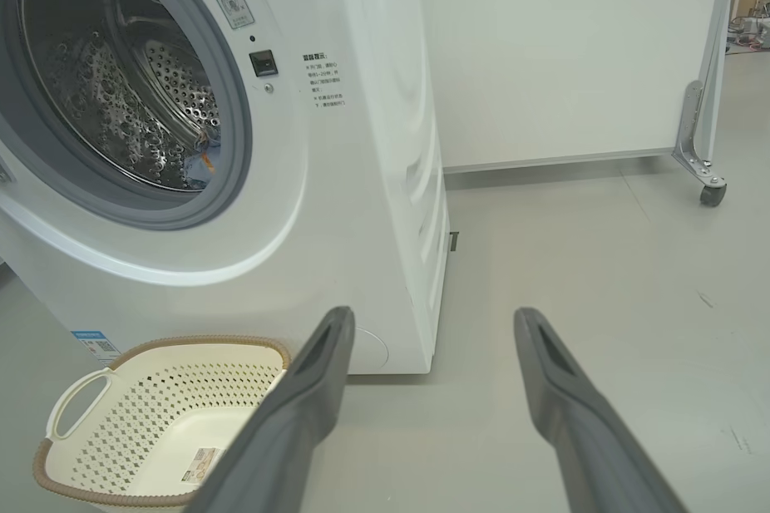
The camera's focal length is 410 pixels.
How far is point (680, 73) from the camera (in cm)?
88.0
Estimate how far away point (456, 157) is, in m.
1.065
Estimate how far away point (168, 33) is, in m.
0.681
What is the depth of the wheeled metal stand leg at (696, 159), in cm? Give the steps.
Actual span: about 25.0 cm
Edge pixels: (683, 101), (707, 205)
Span in pixels = sqrt((707 - 683)^2 + (205 - 101)^2) = 107 px
Depth = focal length * actual span / span in pixels = 410 * 25.0 / 107 = 95.8 cm
